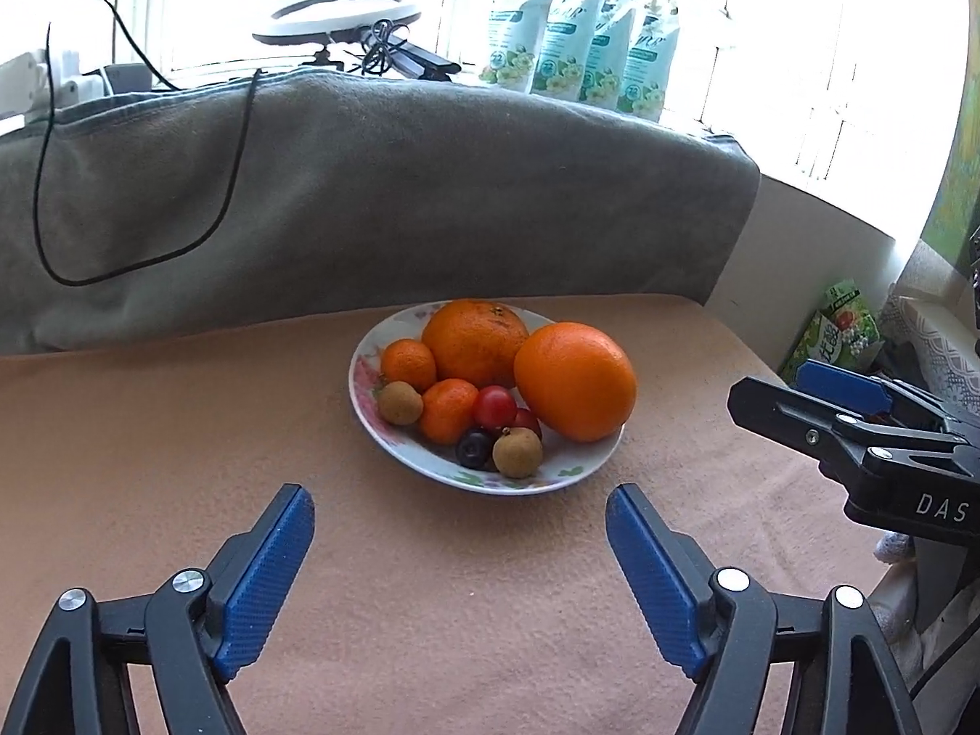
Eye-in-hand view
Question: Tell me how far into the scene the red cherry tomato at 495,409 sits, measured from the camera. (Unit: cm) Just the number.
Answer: 25.0

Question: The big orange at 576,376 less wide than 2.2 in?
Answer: No.

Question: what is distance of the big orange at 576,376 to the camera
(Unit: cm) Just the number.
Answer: 23.9

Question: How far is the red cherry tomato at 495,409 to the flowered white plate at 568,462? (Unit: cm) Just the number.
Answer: 5.3

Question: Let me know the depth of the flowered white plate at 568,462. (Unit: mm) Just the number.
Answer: 251

